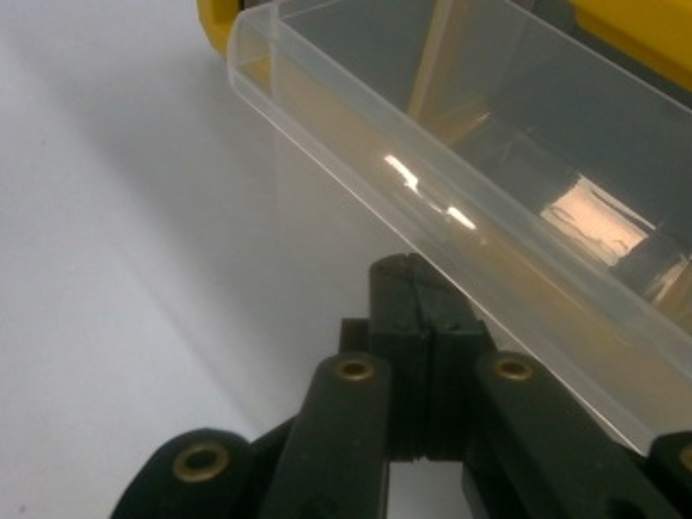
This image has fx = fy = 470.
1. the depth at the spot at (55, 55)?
about 24.6cm
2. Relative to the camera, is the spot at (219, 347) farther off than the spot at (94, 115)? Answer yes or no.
no
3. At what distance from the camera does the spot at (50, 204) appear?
about 19.5cm
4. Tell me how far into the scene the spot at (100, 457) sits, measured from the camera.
about 14.5cm
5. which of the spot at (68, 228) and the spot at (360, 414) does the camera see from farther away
the spot at (68, 228)
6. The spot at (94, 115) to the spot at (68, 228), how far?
about 6.7cm
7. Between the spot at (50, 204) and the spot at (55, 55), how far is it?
about 10.2cm
